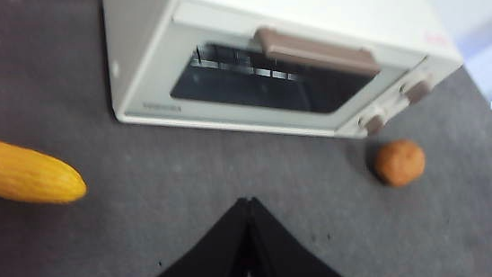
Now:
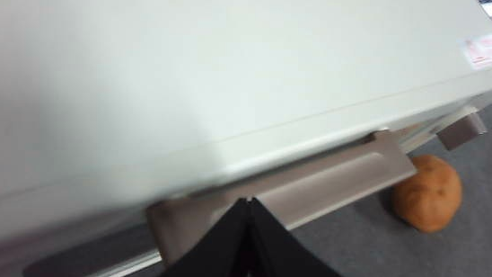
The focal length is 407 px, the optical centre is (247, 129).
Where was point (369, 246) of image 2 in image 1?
[352, 185]
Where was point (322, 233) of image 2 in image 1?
[322, 165]
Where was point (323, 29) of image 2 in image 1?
out of view
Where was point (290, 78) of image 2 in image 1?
[327, 3]
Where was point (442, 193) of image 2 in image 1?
[409, 157]
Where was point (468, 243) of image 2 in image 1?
[426, 211]
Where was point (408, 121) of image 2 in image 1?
[383, 50]
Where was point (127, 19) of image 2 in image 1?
out of view
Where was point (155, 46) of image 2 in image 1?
out of view
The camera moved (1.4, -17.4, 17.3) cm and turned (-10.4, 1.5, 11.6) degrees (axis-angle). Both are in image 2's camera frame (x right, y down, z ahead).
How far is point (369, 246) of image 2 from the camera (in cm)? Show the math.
Match in image 1: (352, 185)
Lens distortion: small
With the camera's turn undone = (352, 185) rotated by (10.4, -1.5, -11.6) degrees = (342, 90)
Parallax in y = 90 - 246 = -156 px
Pixels from centre = 90 - 129 = -39 px
Depth = (focal length · move down - pixels from centre · move ahead) / parallax = (407 · (-17.4) - (-39) · 17.3) / (-156) = (-7081.8 - (-674.7)) / (-156) = -6407.1 / (-156) = 41.1 cm
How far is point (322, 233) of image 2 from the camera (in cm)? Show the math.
Match in image 1: (322, 165)
Lens distortion: small
With the camera's turn undone = (322, 165) rotated by (10.4, -1.5, -11.6) degrees = (310, 77)
Parallax in y = 77 - 233 = -156 px
Pixels from centre = 77 - 129 = -52 px
Depth = (focal length · move down - pixels from centre · move ahead) / parallax = (407 · (-17.4) - (-52) · 17.3) / (-156) = (-7081.8 - (-899.6)) / (-156) = -6182.2 / (-156) = 39.6 cm
